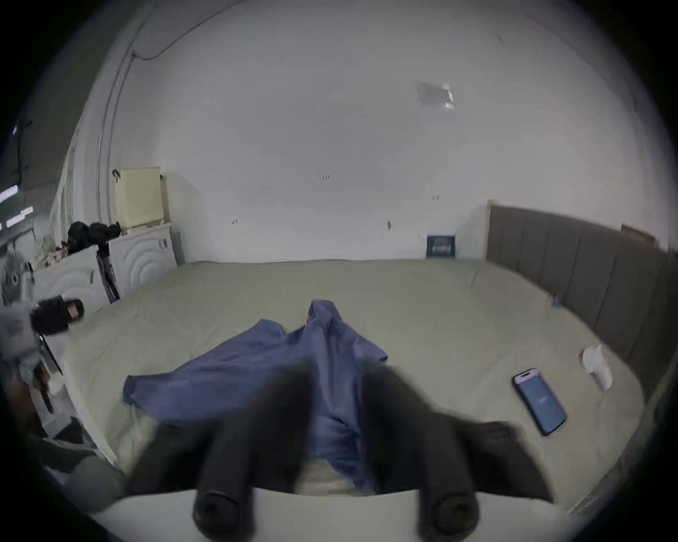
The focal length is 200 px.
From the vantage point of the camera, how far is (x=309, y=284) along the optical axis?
0.80 metres

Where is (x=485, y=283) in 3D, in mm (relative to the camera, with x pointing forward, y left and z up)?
(646, -566, -48)

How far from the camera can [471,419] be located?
21.8 cm

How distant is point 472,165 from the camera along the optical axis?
0.90 metres

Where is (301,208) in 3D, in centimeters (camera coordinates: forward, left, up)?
(112.8, 22.3, 37.3)

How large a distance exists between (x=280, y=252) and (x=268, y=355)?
946mm

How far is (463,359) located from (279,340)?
0.40 m

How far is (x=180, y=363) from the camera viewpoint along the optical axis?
1.145 feet

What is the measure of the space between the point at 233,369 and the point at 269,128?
1.28 m

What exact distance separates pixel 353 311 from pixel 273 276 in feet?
1.64

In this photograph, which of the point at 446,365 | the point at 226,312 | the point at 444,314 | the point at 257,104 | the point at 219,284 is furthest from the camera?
the point at 257,104

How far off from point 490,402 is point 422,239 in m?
0.98

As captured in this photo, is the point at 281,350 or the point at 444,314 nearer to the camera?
the point at 281,350

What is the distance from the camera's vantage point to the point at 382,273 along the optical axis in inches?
34.21

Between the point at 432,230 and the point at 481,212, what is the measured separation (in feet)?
1.13

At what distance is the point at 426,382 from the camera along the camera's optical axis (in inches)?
12.34

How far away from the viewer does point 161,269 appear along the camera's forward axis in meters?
1.10

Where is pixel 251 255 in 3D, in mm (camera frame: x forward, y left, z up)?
(1268, 591, 109)

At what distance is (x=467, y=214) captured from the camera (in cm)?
100.3

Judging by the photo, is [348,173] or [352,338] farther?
[348,173]

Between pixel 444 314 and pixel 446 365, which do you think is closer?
pixel 446 365

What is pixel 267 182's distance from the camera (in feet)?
3.61

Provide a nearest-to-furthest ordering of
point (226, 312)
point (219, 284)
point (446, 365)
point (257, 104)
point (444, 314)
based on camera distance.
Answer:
point (446, 365) < point (444, 314) < point (226, 312) < point (219, 284) < point (257, 104)
